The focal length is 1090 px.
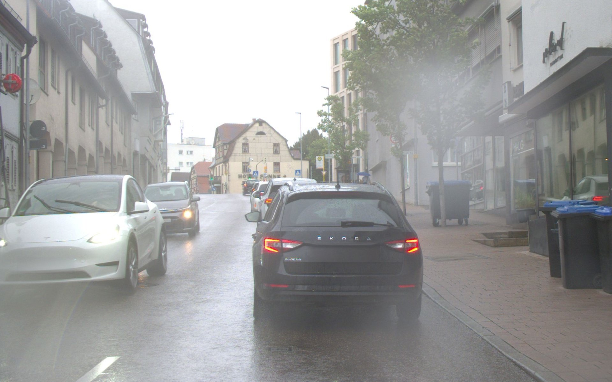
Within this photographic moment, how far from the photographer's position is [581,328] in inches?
428

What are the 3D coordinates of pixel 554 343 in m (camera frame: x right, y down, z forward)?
(2.31, 1.43, 10.08)

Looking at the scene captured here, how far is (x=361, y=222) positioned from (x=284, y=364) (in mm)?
1542

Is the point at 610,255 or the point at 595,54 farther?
the point at 595,54

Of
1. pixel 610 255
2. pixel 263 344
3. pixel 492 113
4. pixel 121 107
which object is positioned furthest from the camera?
pixel 121 107

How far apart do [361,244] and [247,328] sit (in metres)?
1.45

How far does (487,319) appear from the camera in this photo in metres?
11.7

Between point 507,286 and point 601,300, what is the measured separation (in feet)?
5.34

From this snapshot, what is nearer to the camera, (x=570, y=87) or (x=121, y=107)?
(x=570, y=87)

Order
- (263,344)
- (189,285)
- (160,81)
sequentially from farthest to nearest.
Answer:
(160,81)
(189,285)
(263,344)

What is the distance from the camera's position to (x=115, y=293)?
14.2m

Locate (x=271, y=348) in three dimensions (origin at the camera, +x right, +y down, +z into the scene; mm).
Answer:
(-302, 1478, 10085)

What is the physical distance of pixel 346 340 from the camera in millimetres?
10461

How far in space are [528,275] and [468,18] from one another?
17446 millimetres

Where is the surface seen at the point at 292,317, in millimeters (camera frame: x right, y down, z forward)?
(-115, 1300, 10949)

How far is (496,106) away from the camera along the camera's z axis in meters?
32.9

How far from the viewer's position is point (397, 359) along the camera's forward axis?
406 inches

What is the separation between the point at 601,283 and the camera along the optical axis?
13835mm

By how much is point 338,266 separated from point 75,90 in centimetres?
3613

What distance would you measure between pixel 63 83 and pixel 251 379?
3515 centimetres

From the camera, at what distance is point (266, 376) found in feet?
28.2

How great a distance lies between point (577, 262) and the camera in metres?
13.9
